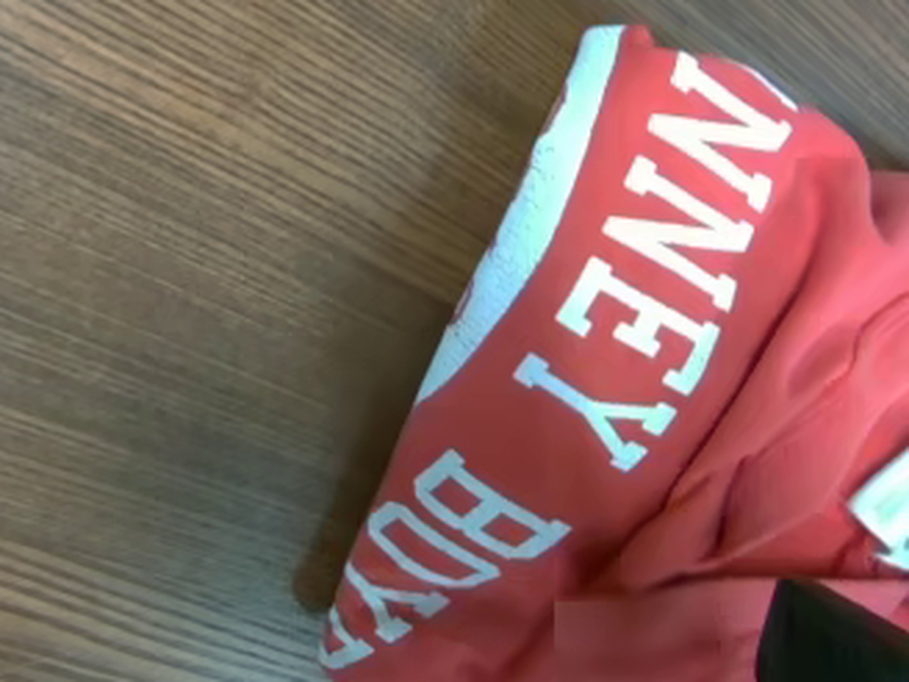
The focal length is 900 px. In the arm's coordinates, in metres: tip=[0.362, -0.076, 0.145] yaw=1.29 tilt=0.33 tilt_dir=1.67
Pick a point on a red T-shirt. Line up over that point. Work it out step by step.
Red T-shirt: pixel (735, 298)
Spot straight below the gripper: (151, 242)
Error right in the picture ≈ 0.156 m
Error up in the picture ≈ -0.017 m
Picture right, in the arm's axes = (cos(yaw), sin(yaw)) = (cos(1.29), sin(1.29)) = (0.277, 0.961)
Picture up, in the arm's axes = (-sin(yaw), cos(yaw)) = (-0.961, 0.277)
Move = error right × picture right + error up × picture up = 0.156 × (0.277, 0.961) + (-0.017) × (-0.961, 0.277) = (0.060, 0.145) m
Target = tip + move = (0.362, -0.076) + (0.060, 0.145) = (0.422, 0.069) m
Length of the move = √(0.060² + 0.145²) = 0.157 m
Lined up before moving (within 0.02 m)? 0.157 ≥ 0.02, so no
